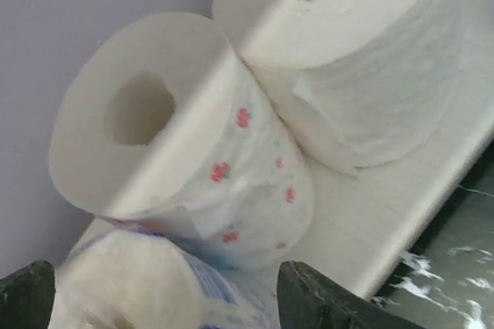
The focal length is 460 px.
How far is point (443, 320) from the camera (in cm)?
28.4
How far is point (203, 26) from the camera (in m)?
0.212
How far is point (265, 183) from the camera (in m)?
0.219
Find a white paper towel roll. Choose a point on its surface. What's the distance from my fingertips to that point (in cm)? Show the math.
Where the fingertips would meet: at (165, 269), depth ≈ 14.9 cm
White paper towel roll: at (172, 144), depth ≈ 19.4 cm
Ahead = object depth − fingertip depth = 19.4 − 14.9 = 4.5 cm
Right of the fingertips ≈ 0.1 cm
Down from the fingertips ≈ -4.8 cm
Straight-line distance = √(ahead² + right² + down²) = √(4.5² + 0.1² + (-4.8)²) = 6.6 cm
